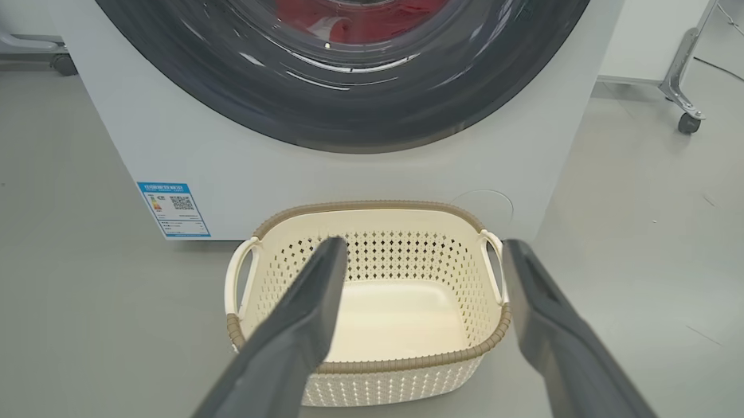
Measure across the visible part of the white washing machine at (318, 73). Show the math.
Actual size ≈ 56.9 cm
Opposite edges: (80, 73), (596, 73)
Size in the image = 596 - 80 = 516 px
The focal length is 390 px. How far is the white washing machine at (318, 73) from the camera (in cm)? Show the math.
Depth = focal length * actual size / size in the image = 390 * 56.9 / 516 = 43.0 cm
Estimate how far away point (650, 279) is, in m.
0.658
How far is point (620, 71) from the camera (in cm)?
110.0
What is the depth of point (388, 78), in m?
0.406
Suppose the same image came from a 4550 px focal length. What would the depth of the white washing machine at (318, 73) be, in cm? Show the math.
Depth = focal length * actual size / size in the image = 4550 * 56.9 / 516 = 501.7 cm
